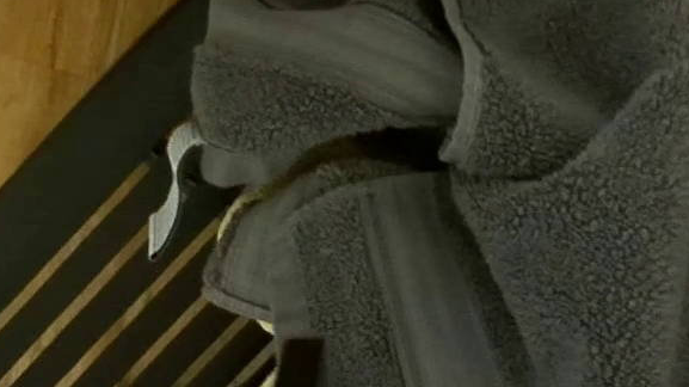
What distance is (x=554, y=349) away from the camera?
0.31 metres

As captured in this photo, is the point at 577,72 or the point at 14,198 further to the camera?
the point at 14,198

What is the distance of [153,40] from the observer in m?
0.49

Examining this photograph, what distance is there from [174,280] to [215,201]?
0.07 meters

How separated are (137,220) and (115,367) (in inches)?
3.56

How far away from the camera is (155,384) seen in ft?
1.72

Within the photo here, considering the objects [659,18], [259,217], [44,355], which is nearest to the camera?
[659,18]

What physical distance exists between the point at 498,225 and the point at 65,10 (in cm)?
74.9

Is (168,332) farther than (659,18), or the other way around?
(168,332)

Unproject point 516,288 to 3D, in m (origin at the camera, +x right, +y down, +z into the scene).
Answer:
(0.064, 0.035, 0.321)

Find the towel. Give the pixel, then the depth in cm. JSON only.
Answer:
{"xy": [597, 252], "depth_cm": 29.5}

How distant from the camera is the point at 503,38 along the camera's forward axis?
34.8 cm

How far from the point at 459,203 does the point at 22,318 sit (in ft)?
0.94

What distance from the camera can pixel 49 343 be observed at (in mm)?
513

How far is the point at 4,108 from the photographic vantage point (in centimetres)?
97.5

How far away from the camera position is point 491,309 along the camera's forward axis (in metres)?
0.35

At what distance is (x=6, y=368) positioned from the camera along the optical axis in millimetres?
514

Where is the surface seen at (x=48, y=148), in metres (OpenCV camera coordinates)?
(-0.163, -0.024, 0.503)
